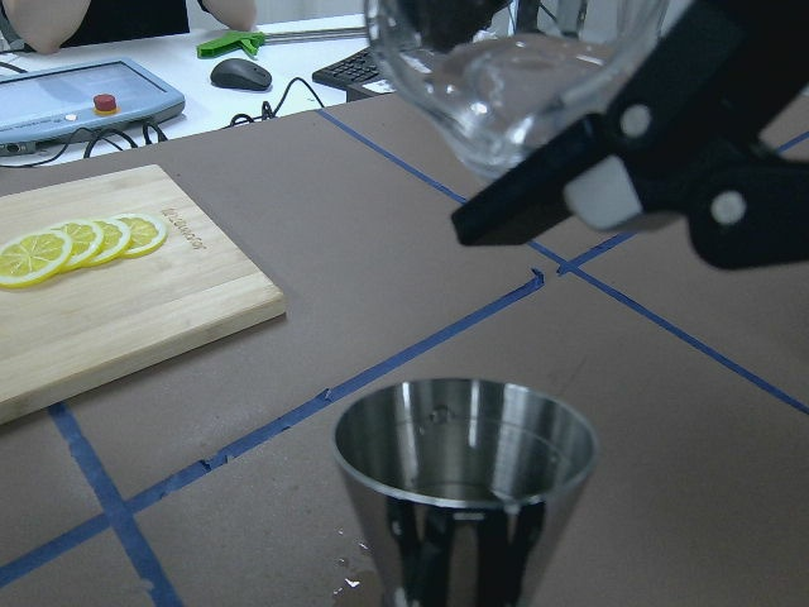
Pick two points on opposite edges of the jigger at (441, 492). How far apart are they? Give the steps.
Real span ≈ 3.8 cm
Edges: (348, 492), (579, 492)
Span in the image = 579 - 348 = 231 px
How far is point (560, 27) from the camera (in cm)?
11.3
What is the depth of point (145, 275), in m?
0.427
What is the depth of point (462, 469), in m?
0.120
